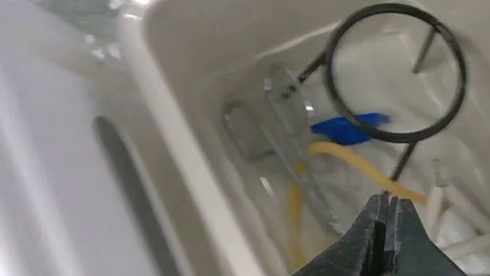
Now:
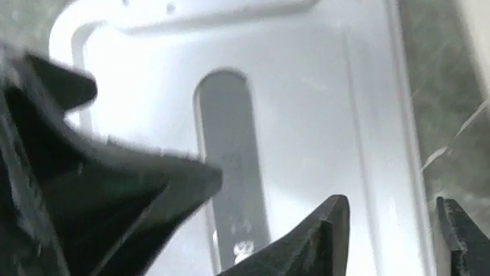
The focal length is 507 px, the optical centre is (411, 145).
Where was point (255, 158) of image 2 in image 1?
out of view
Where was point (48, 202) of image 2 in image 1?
out of view
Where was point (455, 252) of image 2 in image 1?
on the gripper
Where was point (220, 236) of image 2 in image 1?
out of view
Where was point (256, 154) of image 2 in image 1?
out of view
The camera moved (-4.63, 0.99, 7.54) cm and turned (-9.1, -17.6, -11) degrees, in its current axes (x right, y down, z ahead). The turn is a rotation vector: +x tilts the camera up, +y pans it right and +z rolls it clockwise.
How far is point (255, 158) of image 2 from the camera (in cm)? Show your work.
Same point in image 1: out of view, so can't triangulate
Depth by eye ≈ 31.3 cm
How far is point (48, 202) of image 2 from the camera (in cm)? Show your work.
Same point in image 1: out of view, so can't triangulate
Depth by eye ≈ 14.1 cm
